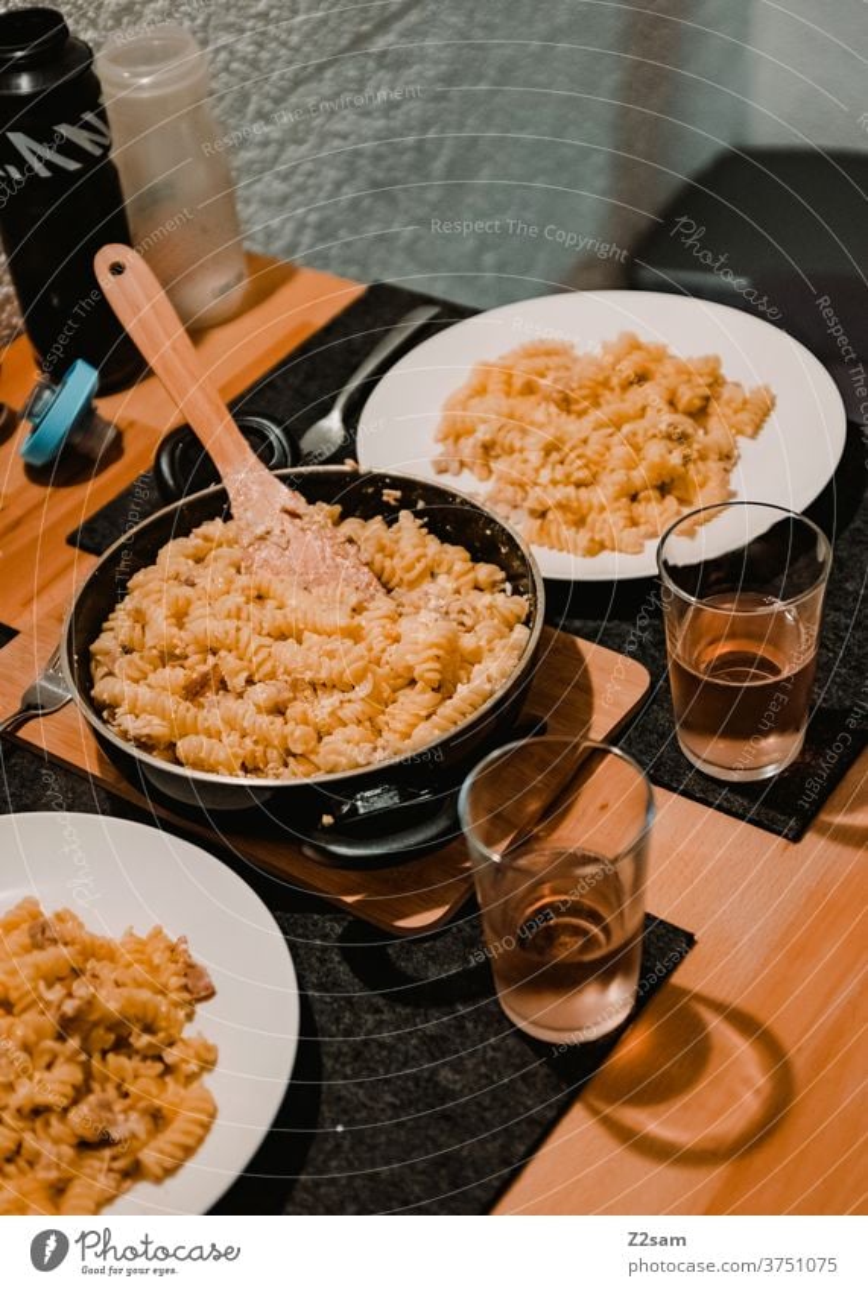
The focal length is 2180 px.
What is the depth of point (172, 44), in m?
1.334
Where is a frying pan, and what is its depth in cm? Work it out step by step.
Position in the image: (353, 795)
Opposite edges: (66, 672), (526, 690)
Apparent size = √((526 - 66)² + (690 - 672)²) = 460 px
True size ≈ 20.8 cm
Distance = focal length × true size / apparent size = 2180 × 20.8 / 460 = 98.6 cm
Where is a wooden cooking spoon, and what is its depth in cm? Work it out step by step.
Position in the image: (222, 439)
Opposite edges: (98, 251), (365, 594)
Apparent size = √((365 - 98)² + (594 - 251)²) = 435 px
True size ≈ 22.7 cm
Distance = focal length × true size / apparent size = 2180 × 22.7 / 435 = 113.8 cm
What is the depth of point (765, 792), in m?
1.028
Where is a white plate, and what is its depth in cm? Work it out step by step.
Position in the image: (590, 324)
Opposite edges: (376, 388), (841, 406)
Apparent size = √((841 - 376)² + (406 - 388)²) = 465 px
True size ≈ 26.4 cm
Distance = focal length × true size / apparent size = 2180 × 26.4 / 465 = 123.8 cm
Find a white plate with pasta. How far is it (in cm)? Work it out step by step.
Position in the image: (608, 420)
Opposite edges: (362, 420), (845, 420)
Apparent size = 845 - 362 = 483 px
True size ≈ 26.6 cm
Distance = focal length × true size / apparent size = 2180 × 26.6 / 483 = 120.1 cm
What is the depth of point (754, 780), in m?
1.035
